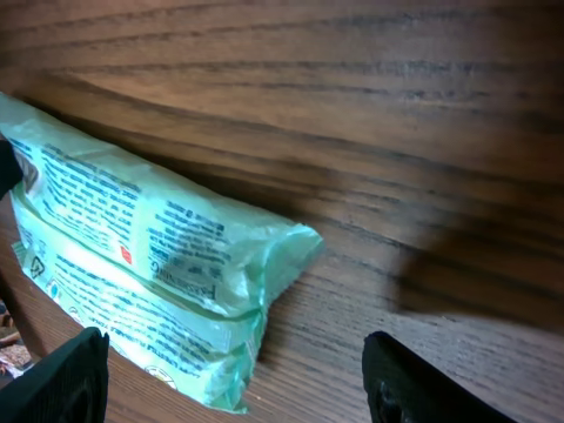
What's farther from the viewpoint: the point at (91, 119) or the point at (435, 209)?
The point at (91, 119) is the more distant one.
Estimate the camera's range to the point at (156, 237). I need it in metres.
Its depth is about 0.104 m.
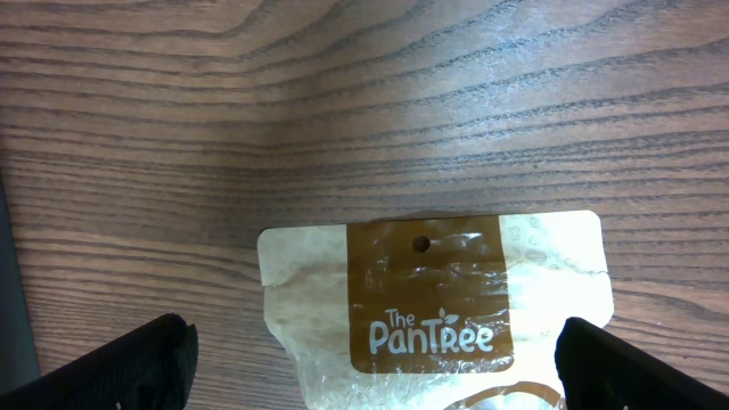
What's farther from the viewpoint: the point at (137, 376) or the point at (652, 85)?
The point at (652, 85) is the more distant one.
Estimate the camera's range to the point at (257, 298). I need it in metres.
Its depth is about 0.190 m.
